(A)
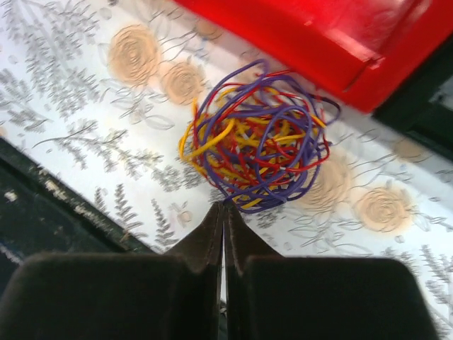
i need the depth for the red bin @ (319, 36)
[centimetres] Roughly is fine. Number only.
12
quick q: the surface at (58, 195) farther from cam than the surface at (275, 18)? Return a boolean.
True
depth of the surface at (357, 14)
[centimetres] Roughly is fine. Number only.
15
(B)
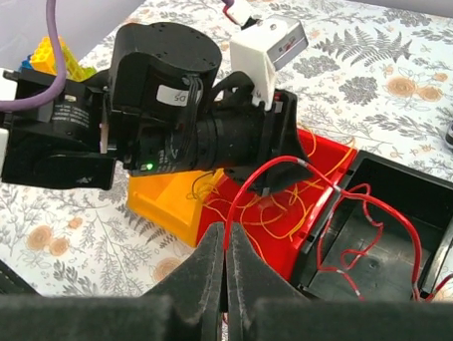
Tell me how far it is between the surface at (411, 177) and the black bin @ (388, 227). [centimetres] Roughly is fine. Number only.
8
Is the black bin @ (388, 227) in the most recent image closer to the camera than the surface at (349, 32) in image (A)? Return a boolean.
False
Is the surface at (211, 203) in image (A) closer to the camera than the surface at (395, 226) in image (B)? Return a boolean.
True
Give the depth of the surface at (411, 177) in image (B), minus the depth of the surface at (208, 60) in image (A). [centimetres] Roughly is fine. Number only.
23
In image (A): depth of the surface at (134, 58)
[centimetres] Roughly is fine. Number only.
19
